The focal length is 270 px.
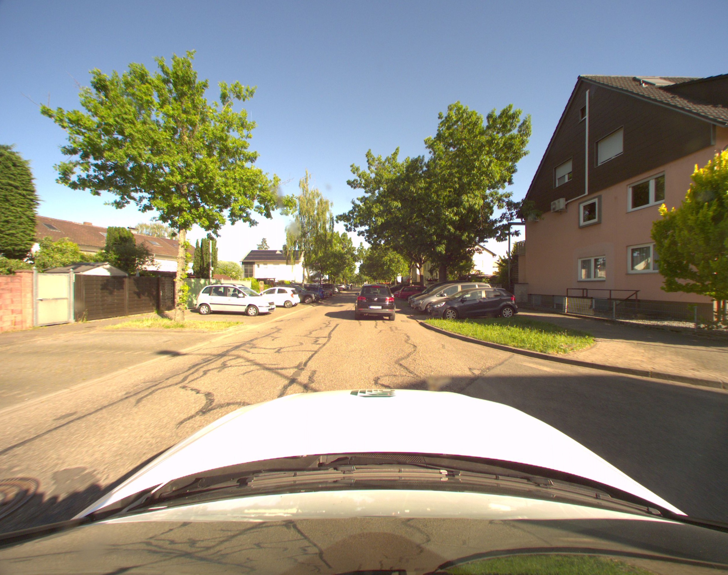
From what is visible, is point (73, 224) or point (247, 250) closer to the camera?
point (73, 224)

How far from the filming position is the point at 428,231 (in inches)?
670

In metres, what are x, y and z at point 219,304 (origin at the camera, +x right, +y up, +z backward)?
(-7.82, -0.98, -14.27)

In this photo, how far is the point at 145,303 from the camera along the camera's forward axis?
13.5 m

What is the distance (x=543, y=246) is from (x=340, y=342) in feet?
57.6

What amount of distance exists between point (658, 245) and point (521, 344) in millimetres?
6709

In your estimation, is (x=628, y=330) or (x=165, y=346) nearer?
(x=165, y=346)

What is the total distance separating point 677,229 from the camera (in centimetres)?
800

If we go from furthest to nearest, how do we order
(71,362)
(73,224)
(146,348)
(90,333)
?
(73,224) → (90,333) → (146,348) → (71,362)

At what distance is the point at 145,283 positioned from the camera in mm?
13517

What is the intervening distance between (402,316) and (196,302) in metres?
10.9

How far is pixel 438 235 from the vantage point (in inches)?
775

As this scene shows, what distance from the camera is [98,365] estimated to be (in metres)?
5.58

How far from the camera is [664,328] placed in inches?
323

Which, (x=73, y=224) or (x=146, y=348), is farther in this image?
(x=73, y=224)

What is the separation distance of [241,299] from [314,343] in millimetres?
8771

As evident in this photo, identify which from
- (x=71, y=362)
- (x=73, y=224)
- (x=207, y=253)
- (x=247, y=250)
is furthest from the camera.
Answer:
(x=247, y=250)

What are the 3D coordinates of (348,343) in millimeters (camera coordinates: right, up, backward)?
(-545, -1528, -7311)

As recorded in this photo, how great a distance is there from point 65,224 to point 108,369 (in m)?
37.4

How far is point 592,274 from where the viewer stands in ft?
48.4

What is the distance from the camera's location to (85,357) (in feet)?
20.4

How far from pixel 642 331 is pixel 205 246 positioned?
24.4m

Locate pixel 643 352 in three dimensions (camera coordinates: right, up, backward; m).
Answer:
(6.00, -1.43, -5.95)
